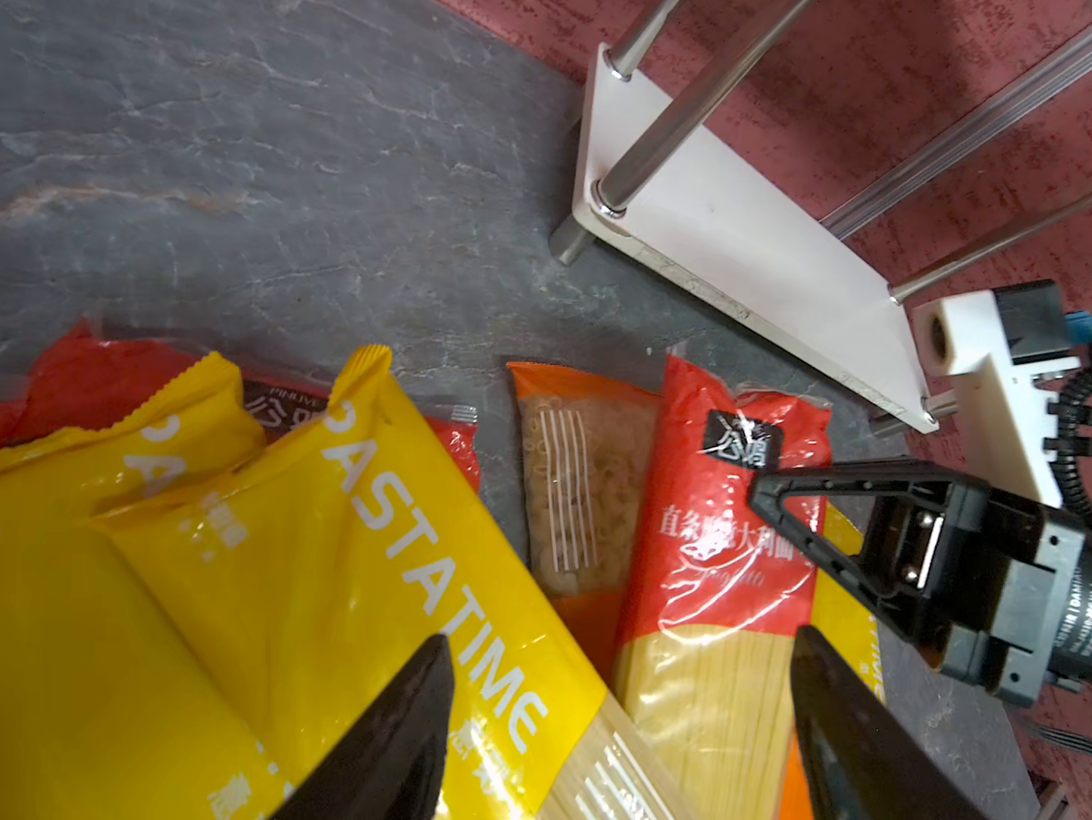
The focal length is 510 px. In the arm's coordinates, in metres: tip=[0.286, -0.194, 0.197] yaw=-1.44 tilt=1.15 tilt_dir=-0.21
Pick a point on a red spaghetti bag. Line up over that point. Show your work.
Red spaghetti bag: pixel (721, 585)
Going straight down, the gripper lands at: (350, 695)
Error right in the picture ≈ 0.114 m
Error up in the picture ≈ 0.037 m
Picture right, in the arm's axes = (cos(yaw), sin(yaw)) = (cos(-1.44), sin(-1.44)) = (0.130, -0.991)
Picture up, in the arm's axes = (-sin(yaw), cos(yaw)) = (0.991, 0.130)
Move = error right × picture right + error up × picture up = 0.114 × (0.130, -0.991) + 0.037 × (0.991, 0.130) = (0.051, -0.108) m
New position = tip + move = (0.286, -0.194) + (0.051, -0.108) = (0.337, -0.302) m
Distance to move = √(0.051² + (-0.108)²) = 0.119 m
Lined up to begin with (within 0.02 m)? 0.119 ≥ 0.02, so no
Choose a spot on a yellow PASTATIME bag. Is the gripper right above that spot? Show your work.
Yellow PASTATIME bag: pixel (337, 550)
Going straight down, the gripper lands at: (350, 695)
Error right in the picture ≈ -0.035 m
Error up in the picture ≈ 0.034 m
Picture right, in the arm's axes = (cos(yaw), sin(yaw)) = (cos(-1.44), sin(-1.44)) = (0.130, -0.991)
Picture up, in the arm's axes = (-sin(yaw), cos(yaw)) = (0.991, 0.130)
Move = error right × picture right + error up × picture up = -0.035 × (0.130, -0.991) + 0.034 × (0.991, 0.130) = (0.029, 0.039) m
New position = tip + move = (0.286, -0.194) + (0.029, 0.039) = (0.315, -0.155) m
Distance to move = √(0.029² + 0.039²) = 0.049 m
Lined up (within 0.02 m)? 0.049 ≥ 0.02, so no
